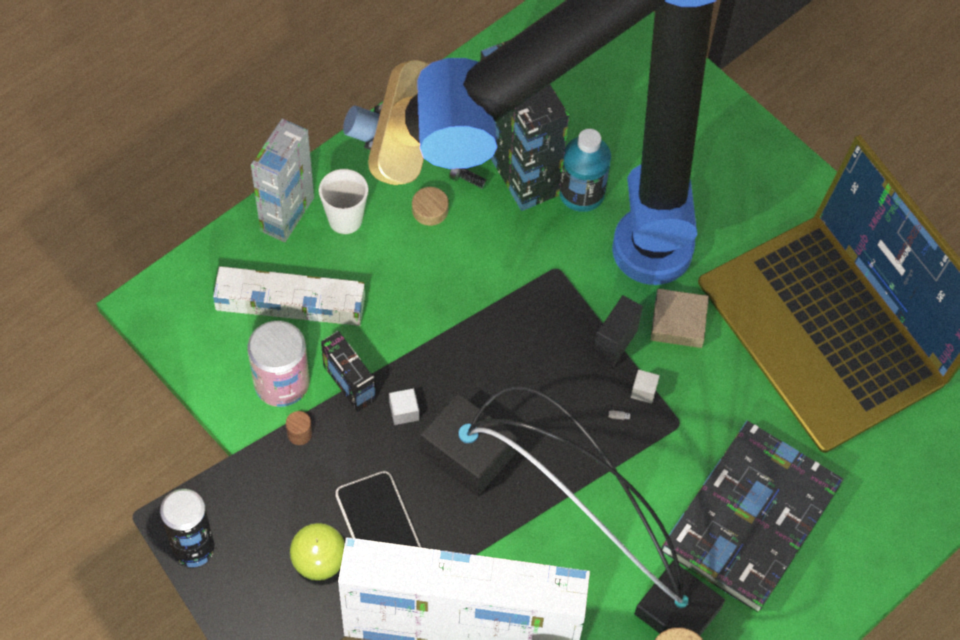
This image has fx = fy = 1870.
### Roughly how far is the surface at [398, 584] from the cup at [344, 199] in the actual scene (meters)?
0.66 m

### Roughly how far is the box at [679, 318] from the laptop at [848, 305] in the actual scene (meters)?
0.24 m

### Find the distance between the cup at [344, 199] and the camera. In meters, please.
2.61 m

### Estimate the distance that separates the surface at [955, 241] and the surface at [733, 524]. In meters, please.
1.16 m

### How far does the bolt at [468, 177] sit from the surface at [573, 143] (meters)?
0.17 m

### Which object, the surface at [955, 241] or the box at [679, 318], has more distance to the camera?
The surface at [955, 241]

### In this image, which is closer: the surface at [398, 584] or the surface at [573, 143]?
The surface at [398, 584]

### Give the 3D distance separating the surface at [130, 520] and the surface at [496, 397]. In meters, please.
0.93 m

